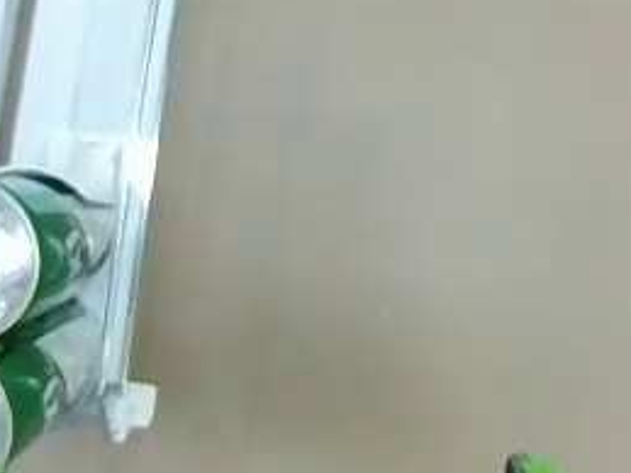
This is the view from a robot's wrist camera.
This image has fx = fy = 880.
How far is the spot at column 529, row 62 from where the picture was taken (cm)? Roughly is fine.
40 cm
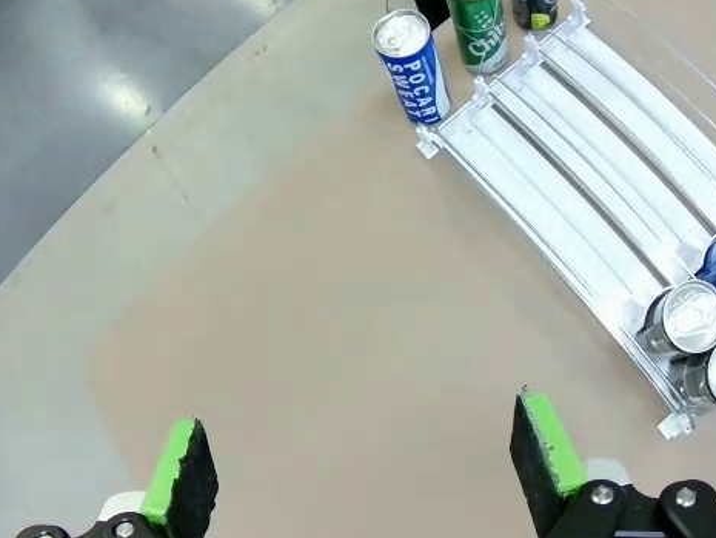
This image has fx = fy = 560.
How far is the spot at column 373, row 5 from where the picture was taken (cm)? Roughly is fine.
168 cm
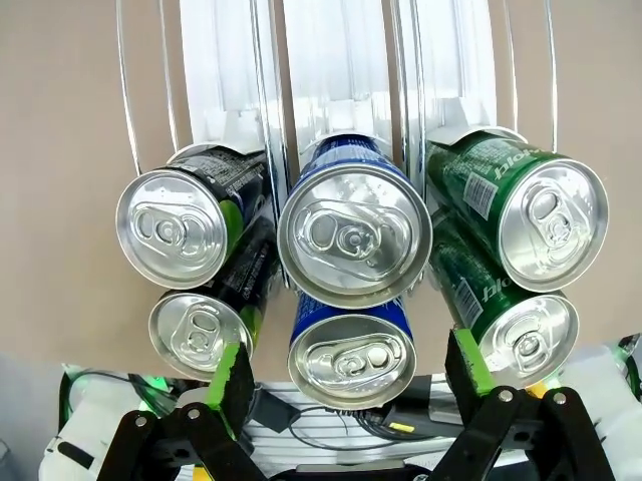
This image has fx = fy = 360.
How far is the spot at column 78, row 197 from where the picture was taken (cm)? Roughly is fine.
27 cm
